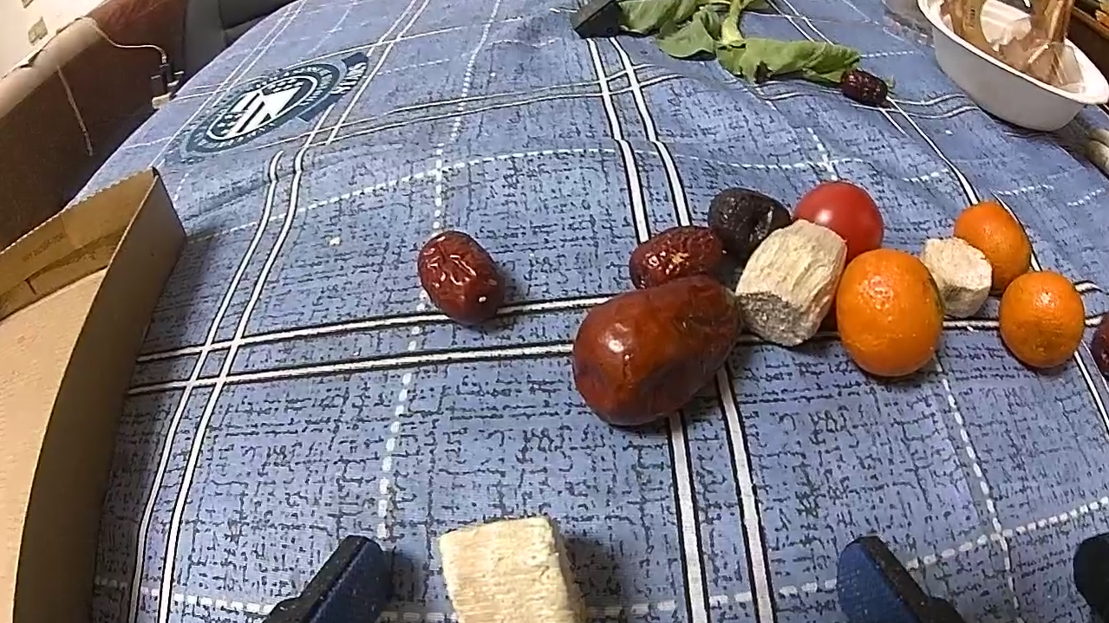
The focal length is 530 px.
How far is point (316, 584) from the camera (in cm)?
8.4
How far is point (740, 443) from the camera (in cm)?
12.9
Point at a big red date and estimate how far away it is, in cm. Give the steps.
Position in the image: (459, 277)
Endpoints: (429, 298), (491, 259)
Size in the image = sqrt((491 - 429)**2 + (298 - 259)**2) = 73 px
True size ~ 2.1 cm
Distance = focal length * true size / size in the image = 530 * 2.1 / 73 = 15.2 cm
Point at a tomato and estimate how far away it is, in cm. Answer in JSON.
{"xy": [840, 207], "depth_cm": 14.6}
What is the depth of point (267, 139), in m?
0.234
